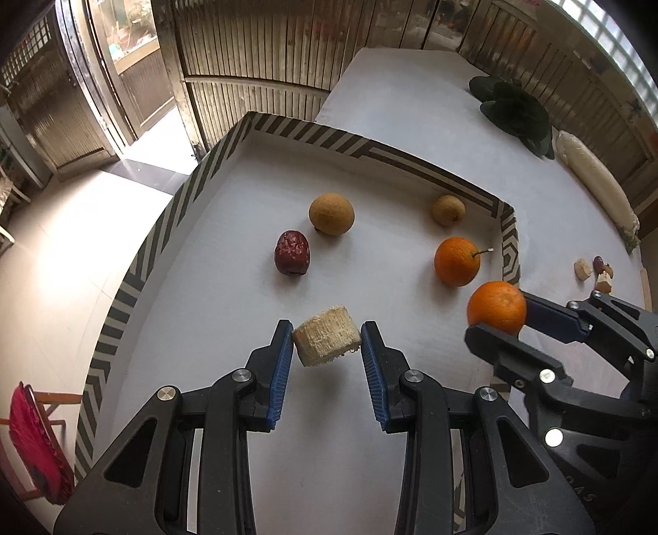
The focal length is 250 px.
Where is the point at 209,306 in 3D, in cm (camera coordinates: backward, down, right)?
(-14.2, 2.3, -7.1)

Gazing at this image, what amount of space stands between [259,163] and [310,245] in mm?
82

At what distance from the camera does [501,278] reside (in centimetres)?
15.3

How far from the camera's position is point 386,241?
0.557 ft

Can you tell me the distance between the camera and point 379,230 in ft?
0.565

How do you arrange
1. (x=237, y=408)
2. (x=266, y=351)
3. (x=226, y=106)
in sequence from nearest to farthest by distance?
(x=237, y=408) → (x=266, y=351) → (x=226, y=106)

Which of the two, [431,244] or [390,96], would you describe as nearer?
[431,244]

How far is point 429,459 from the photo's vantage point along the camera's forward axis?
0.045 metres

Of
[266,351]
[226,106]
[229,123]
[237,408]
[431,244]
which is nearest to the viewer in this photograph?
[237,408]

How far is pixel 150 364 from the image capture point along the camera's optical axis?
123 mm

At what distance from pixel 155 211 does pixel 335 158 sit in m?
1.238

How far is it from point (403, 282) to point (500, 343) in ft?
0.257

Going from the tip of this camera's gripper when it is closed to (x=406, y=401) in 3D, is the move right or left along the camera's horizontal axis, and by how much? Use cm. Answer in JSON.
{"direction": "right", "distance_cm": 2.6}

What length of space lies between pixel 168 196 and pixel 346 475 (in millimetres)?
1361

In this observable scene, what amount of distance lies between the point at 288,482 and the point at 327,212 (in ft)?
0.541

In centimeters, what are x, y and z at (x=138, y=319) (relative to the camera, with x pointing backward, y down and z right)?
(-12.4, 3.1, -11.7)

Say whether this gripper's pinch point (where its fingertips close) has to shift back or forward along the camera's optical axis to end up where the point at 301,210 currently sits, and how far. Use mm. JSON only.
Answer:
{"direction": "forward", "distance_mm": 41}

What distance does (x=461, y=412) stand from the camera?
64 millimetres

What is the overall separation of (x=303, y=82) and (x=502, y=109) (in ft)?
1.746

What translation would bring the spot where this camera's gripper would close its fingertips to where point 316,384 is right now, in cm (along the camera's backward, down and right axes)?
(-0.2, 3.0, -0.5)

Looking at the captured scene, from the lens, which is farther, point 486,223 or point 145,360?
point 486,223

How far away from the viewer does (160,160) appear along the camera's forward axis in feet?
3.835

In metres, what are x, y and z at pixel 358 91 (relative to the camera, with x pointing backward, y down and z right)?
(-0.258, -0.221, 0.040)

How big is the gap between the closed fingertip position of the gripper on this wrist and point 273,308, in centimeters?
3.6

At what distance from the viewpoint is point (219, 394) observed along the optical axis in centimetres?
6.8

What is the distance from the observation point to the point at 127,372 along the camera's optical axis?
4.59 inches

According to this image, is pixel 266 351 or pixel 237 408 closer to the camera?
pixel 237 408
